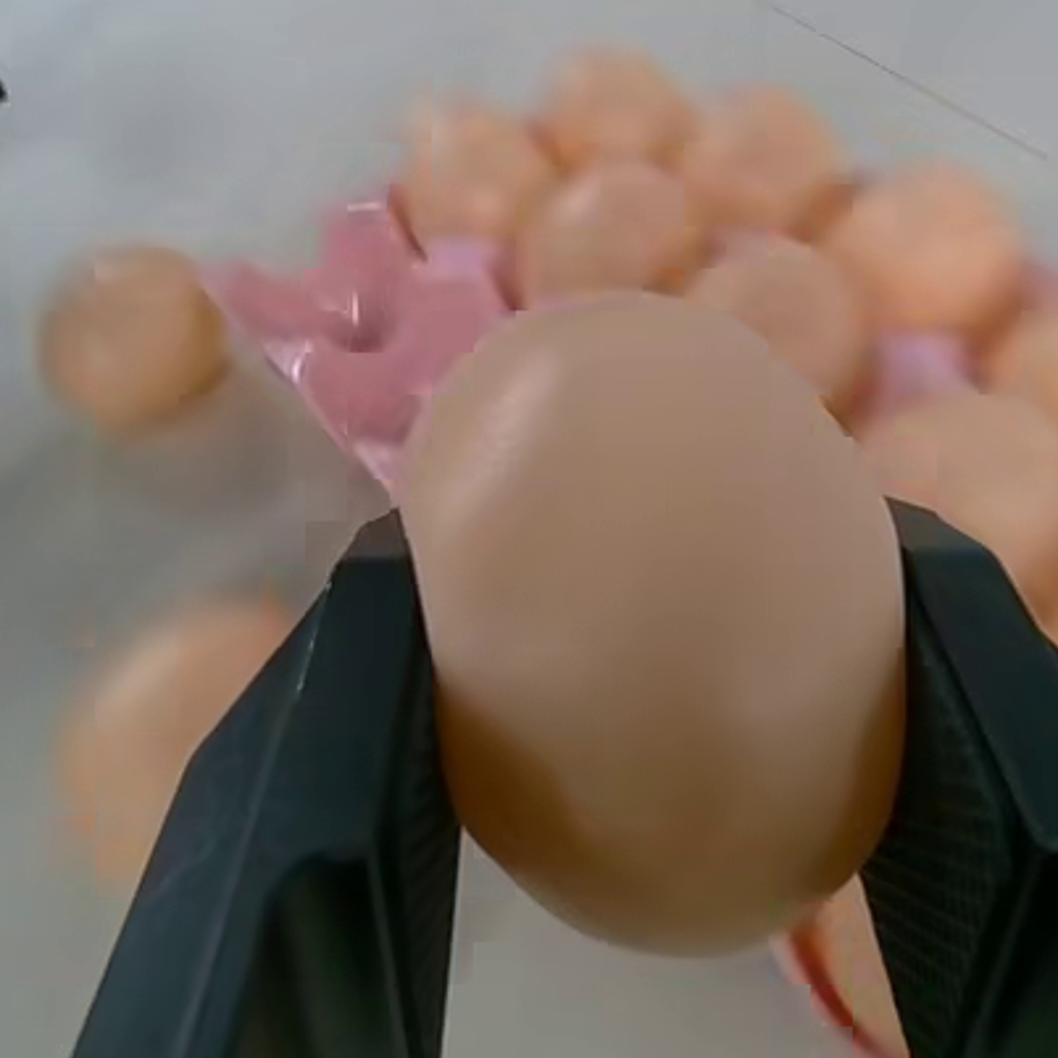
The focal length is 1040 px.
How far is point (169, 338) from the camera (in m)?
0.250
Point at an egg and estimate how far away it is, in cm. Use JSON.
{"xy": [654, 611], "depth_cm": 6.6}
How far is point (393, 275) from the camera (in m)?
0.254
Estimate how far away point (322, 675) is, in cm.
6.4
